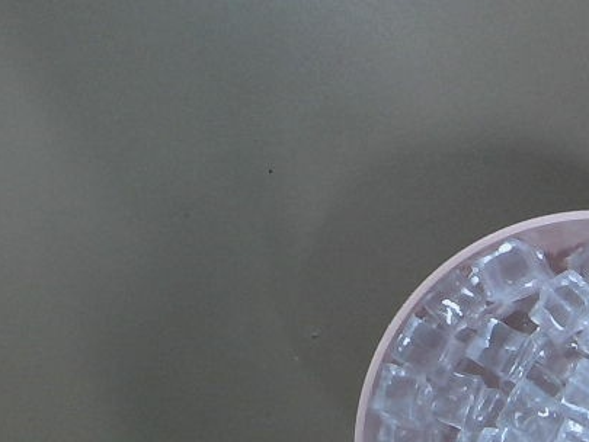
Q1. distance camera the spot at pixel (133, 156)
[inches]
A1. around 15.4in

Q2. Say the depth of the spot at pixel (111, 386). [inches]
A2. around 15.5in

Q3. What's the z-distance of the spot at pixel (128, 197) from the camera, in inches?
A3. around 15.4in

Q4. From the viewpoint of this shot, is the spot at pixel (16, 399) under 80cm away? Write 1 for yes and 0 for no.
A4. 1

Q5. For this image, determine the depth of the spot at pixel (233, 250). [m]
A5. around 0.382m

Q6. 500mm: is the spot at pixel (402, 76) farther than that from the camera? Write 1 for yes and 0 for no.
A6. 0

